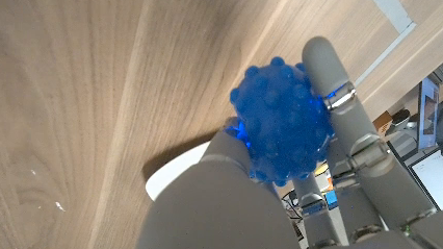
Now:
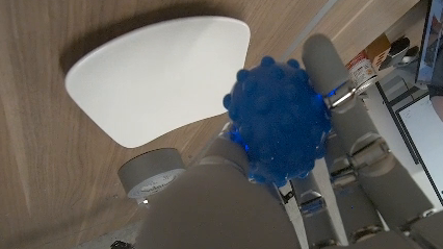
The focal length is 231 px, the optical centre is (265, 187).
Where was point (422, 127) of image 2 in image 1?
[438, 180]
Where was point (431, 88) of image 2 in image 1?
[440, 144]
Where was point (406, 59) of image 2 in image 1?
[410, 125]
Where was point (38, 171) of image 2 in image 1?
[103, 239]
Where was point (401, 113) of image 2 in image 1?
[415, 167]
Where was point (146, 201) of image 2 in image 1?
out of view
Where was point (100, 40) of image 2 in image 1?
[171, 152]
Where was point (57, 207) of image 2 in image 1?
out of view
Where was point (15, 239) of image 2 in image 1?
out of view
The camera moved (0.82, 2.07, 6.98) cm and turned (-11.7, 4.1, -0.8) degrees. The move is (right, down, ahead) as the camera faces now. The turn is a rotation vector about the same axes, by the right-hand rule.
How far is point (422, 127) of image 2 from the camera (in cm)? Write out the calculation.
Same point in image 1: (438, 180)
Lens distortion: small, but non-square pixels can throw off triangulation
Estimated depth: about 177.8 cm
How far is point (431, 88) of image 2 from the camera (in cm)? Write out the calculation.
Same point in image 1: (440, 144)
Lens distortion: small, but non-square pixels can throw off triangulation
Estimated depth: about 151.8 cm
